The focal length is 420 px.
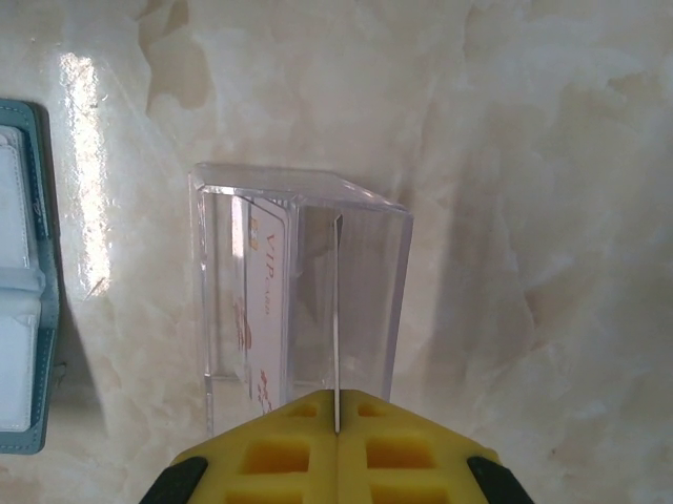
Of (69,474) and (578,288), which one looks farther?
(69,474)

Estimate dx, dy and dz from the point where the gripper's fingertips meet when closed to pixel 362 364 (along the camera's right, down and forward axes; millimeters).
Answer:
(12, 18, 110)

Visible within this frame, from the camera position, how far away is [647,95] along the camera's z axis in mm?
167

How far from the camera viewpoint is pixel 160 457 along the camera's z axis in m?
0.222

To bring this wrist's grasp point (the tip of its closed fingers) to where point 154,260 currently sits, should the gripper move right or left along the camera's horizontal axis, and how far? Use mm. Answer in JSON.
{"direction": "left", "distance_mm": 84}

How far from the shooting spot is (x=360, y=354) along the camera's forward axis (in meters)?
0.201

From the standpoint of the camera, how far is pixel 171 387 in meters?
0.209

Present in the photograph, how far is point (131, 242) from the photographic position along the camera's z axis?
0.185 m

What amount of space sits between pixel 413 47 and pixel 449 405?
0.170 meters

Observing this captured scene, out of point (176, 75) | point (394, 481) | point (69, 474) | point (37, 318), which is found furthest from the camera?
point (69, 474)

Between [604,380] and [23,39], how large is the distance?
302 millimetres

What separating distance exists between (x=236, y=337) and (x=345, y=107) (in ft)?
0.384

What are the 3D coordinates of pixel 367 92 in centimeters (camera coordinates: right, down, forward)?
(1.2, -6.6, 16.7)

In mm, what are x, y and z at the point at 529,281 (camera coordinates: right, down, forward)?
(90, 12, 192)

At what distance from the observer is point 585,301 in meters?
0.195

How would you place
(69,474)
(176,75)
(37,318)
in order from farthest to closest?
1. (69,474)
2. (37,318)
3. (176,75)

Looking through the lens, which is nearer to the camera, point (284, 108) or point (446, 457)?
point (446, 457)

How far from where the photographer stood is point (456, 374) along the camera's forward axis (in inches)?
8.16

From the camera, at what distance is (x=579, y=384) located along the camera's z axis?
0.209 m

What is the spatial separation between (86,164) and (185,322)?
0.082 metres

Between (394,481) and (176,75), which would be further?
(176,75)

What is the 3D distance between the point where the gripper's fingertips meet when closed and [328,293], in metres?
0.098

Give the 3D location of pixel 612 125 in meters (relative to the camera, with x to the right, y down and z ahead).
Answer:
(0.115, -0.055, 0.171)

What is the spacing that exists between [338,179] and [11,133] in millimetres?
132

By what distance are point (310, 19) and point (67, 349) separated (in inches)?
7.44

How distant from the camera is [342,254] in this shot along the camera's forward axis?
183 millimetres

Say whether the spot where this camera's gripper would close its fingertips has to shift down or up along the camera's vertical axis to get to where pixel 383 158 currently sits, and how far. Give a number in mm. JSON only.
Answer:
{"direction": "up", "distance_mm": 77}
